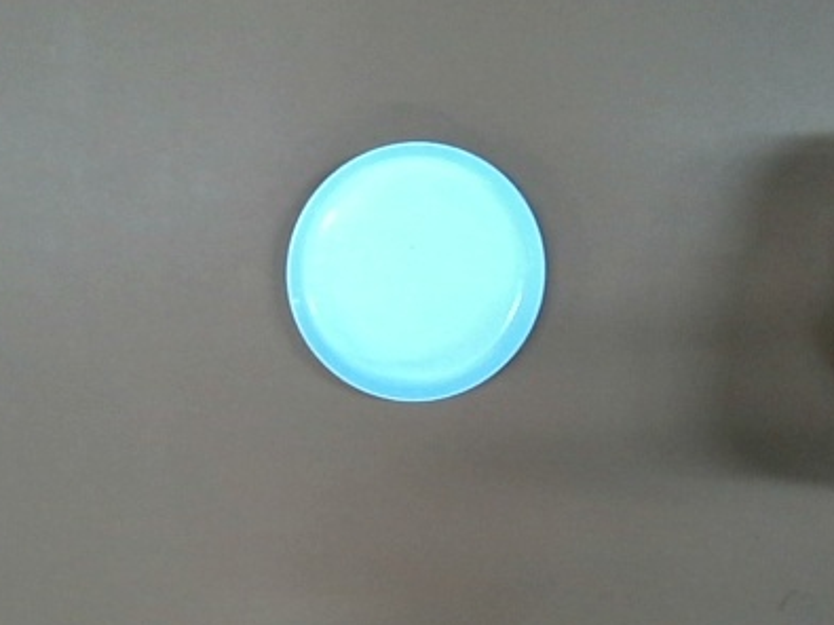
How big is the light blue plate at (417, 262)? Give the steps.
True size: about 18.6 cm
Edge pixels: (415, 142), (415, 400)
Size in the image = 400 - 142 = 258 px
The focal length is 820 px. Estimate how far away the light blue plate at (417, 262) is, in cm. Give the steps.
Distance from the camera = focal length * true size / size in the image = 820 * 18.6 / 258 = 59.1 cm
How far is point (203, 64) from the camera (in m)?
0.587
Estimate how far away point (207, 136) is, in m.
0.597
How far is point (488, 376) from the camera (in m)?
0.604
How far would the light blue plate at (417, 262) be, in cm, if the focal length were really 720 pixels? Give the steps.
Distance from the camera = focal length * true size / size in the image = 720 * 18.6 / 258 = 51.9 cm
